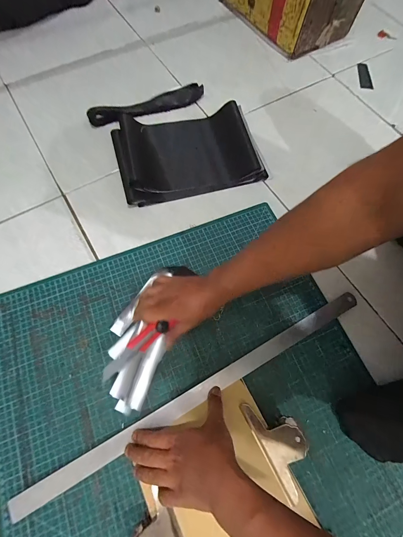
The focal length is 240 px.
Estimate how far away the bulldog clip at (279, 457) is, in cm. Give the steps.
Edge pixels: (241, 403), (296, 506)
Physical size ≈ 17.7 cm
Apparent size = √((296 − 241)² + (506 − 403)²) = 117 px
Distance = focal length × physical size ÷ apparent size = 240 × 17.7 ÷ 117 = 36.3 cm
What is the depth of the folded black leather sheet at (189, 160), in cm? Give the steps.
Edge pixels: (118, 168), (252, 139)
Physical size ≈ 31.2 cm
Apparent size = √((252 − 118)² + (168 − 139)²) = 137 px
Distance = focal length × physical size ÷ apparent size = 240 × 31.2 ÷ 137 = 54.7 cm
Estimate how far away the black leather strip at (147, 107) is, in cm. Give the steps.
Edge pixels: (88, 119), (203, 91)
Physical size ≈ 29.6 cm
Apparent size = √((203 − 88)² + (119 − 91)²) = 118 px
Distance = focal length × physical size ÷ apparent size = 240 × 29.6 ÷ 118 = 60.2 cm
